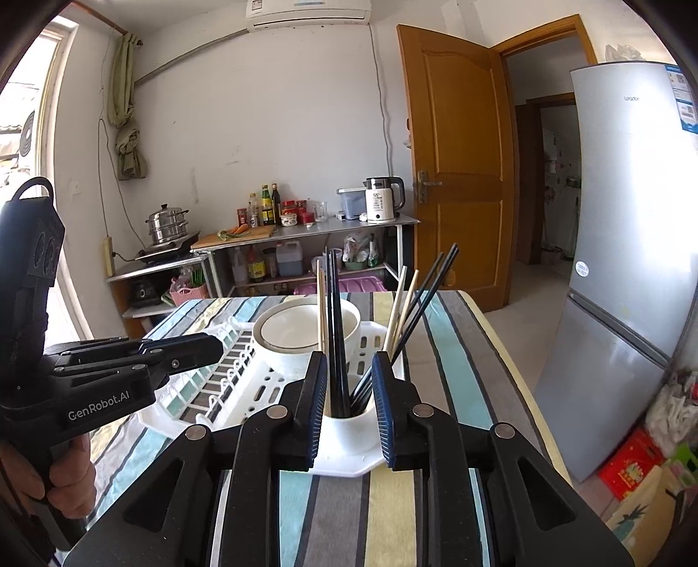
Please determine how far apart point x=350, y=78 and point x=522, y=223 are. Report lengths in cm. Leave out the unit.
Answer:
239
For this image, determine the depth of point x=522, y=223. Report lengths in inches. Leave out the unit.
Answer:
100
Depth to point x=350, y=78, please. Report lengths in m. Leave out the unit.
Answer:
1.35
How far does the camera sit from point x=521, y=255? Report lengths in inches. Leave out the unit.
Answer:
105
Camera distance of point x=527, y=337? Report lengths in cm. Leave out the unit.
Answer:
148
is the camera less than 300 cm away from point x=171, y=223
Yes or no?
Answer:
yes
